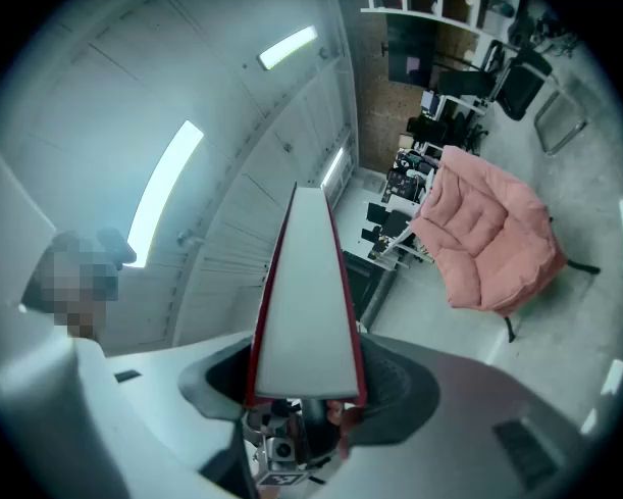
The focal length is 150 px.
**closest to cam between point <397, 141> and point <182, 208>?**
point <182, 208>

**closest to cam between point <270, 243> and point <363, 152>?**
point <270, 243>

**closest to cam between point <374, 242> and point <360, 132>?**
point <374, 242>

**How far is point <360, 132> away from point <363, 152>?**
approximately 2.4 feet

